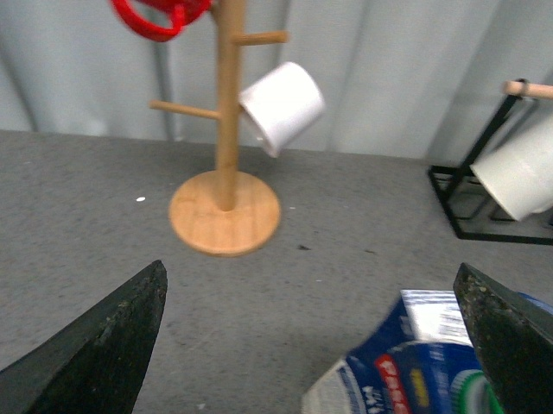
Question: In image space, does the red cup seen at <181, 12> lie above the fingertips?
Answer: yes

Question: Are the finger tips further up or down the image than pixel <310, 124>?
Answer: down

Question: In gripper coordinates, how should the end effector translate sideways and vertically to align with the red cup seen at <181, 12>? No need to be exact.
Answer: 7 cm to the left, 7 cm up

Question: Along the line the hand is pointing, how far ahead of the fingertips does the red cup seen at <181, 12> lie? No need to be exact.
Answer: around 16 cm

